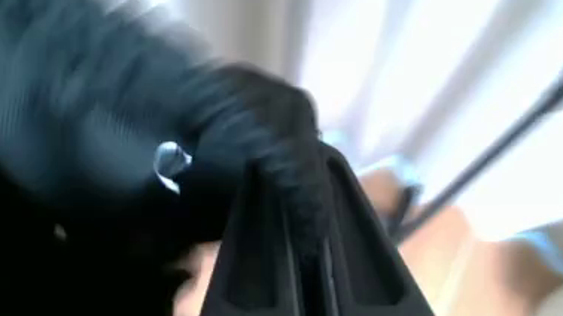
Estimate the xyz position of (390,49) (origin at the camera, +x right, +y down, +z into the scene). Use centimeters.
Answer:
(19.5, -19.3, 88.7)

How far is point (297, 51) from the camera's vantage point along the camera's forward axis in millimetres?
995

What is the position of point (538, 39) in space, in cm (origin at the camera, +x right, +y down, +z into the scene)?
(37.4, -17.2, 72.7)

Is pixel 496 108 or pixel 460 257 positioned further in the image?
pixel 460 257

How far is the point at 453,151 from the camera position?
1.05m

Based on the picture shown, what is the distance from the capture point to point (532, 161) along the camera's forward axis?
40.39 inches

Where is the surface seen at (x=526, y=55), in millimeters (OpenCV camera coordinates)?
(373, -155, 760)

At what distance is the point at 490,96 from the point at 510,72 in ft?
0.23

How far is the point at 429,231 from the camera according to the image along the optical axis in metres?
1.27

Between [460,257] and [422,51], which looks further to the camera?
[460,257]

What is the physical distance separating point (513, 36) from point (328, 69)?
37.1 cm

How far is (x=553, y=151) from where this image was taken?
96.3 centimetres

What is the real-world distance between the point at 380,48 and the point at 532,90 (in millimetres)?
271

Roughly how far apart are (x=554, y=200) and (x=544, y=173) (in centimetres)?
6.0

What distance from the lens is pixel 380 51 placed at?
3.058 ft

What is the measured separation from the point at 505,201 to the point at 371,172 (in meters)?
0.34

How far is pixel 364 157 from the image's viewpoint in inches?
48.36

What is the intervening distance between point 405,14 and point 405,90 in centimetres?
20.2

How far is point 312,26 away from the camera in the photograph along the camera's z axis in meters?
0.90

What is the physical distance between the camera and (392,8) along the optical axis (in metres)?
0.84
